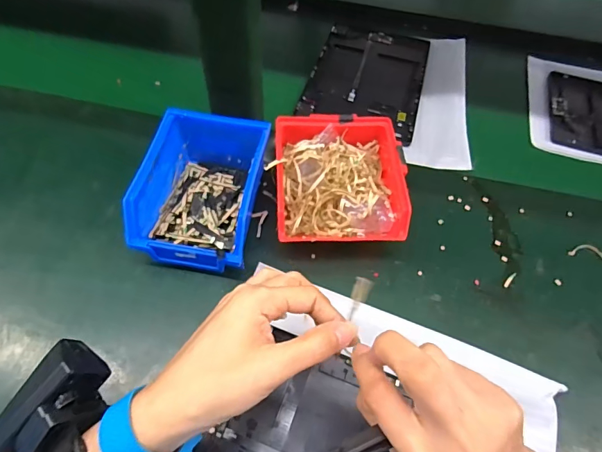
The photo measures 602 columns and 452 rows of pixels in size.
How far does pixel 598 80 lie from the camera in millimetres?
599

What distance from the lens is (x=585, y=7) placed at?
885 mm

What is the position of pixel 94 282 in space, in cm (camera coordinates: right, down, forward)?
(-19.6, 5.4, 38.2)

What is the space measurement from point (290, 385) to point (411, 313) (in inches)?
5.21

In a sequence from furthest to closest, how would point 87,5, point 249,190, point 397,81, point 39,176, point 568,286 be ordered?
1. point 87,5
2. point 397,81
3. point 39,176
4. point 568,286
5. point 249,190

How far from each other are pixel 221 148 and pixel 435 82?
323 mm

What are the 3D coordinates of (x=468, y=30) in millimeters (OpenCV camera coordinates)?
(426, -496, 1021)

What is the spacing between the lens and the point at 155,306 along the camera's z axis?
0.377 m

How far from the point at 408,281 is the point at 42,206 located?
1.272ft

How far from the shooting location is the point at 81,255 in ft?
1.291

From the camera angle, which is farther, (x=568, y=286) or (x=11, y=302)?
(x=568, y=286)

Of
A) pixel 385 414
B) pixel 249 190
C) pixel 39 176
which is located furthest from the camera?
pixel 39 176

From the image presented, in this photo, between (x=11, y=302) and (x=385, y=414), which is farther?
(x=11, y=302)

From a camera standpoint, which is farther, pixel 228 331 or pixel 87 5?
pixel 87 5

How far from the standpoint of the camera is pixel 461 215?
440 millimetres

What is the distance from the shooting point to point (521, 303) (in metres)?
0.388

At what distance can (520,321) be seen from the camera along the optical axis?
378 millimetres

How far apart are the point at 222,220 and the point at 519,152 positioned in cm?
38.2

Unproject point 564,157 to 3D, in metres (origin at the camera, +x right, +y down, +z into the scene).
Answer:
(0.331, -0.086, 0.504)

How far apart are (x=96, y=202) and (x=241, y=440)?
0.283 m

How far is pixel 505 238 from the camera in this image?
1.396 feet

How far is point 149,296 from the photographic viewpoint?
382 mm

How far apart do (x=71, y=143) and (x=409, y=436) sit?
0.459 m
